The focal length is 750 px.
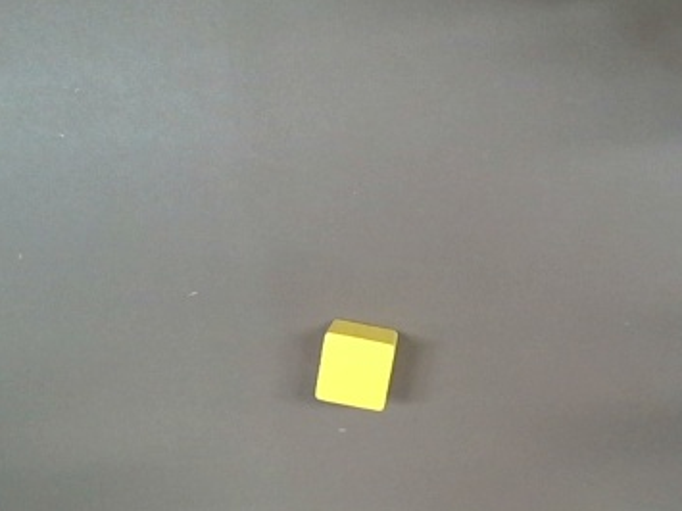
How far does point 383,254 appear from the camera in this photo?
0.551m

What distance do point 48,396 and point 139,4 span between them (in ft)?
0.978

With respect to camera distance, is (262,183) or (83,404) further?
(83,404)

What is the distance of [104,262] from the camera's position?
577 mm

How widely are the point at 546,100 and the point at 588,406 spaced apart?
0.229 m

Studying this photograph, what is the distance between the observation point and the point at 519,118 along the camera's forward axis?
1.730 ft

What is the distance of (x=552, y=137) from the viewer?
0.526m

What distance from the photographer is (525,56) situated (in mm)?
522

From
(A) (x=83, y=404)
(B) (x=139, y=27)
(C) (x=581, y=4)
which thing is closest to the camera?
(C) (x=581, y=4)

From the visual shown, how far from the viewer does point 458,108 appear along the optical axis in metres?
0.532

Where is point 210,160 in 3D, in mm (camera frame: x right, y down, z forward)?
(-92, -67, 558)

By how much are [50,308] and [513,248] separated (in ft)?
1.147

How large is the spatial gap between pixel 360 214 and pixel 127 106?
0.592 feet

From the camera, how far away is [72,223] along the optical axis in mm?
576

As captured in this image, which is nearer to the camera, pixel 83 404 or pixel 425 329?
pixel 425 329

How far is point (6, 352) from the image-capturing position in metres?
0.595

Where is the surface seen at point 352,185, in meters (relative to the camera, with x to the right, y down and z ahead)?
(0.010, -0.049, 0.547)

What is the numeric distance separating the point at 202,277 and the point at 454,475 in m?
0.245

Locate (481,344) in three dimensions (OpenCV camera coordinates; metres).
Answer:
(0.106, 0.067, 0.550)

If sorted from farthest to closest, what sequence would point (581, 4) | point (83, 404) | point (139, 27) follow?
1. point (83, 404)
2. point (139, 27)
3. point (581, 4)

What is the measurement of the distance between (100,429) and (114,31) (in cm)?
29.4

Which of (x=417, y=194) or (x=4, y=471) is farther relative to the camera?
(x=4, y=471)

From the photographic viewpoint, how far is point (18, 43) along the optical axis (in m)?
0.564
